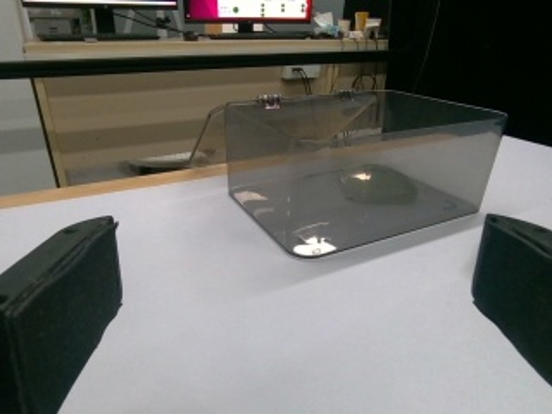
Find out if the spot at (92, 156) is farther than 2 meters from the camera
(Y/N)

N

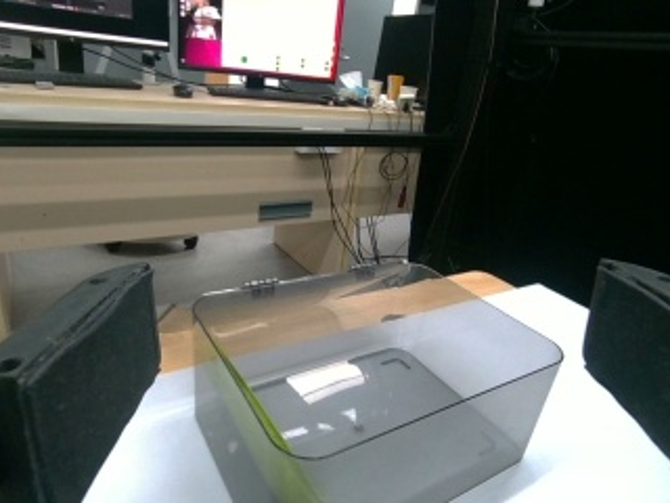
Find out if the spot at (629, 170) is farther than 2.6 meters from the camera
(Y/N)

N

